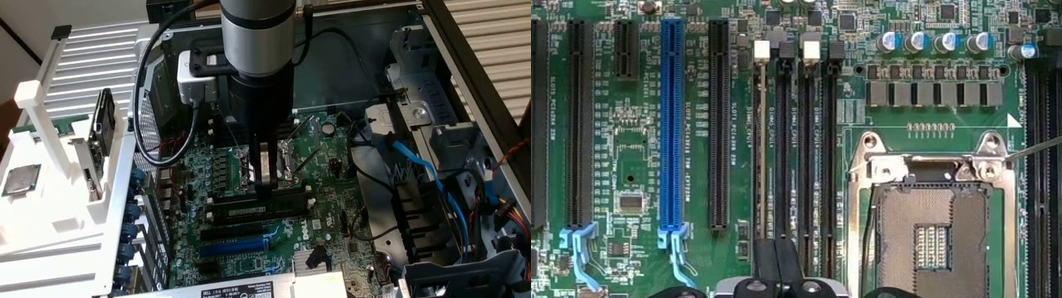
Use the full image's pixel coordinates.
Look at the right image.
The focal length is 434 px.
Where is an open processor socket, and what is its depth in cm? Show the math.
Pixel: (932, 233)
Edge pixels: (848, 231), (1016, 231)
Size in the image = 1016 - 848 = 168 px
Physical size ≈ 7.7 cm
Depth = focal length × physical size / size in the image = 434 × 7.7 / 168 = 19.9 cm
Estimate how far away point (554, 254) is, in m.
0.193
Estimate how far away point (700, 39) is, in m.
0.196
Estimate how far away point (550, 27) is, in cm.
19.5
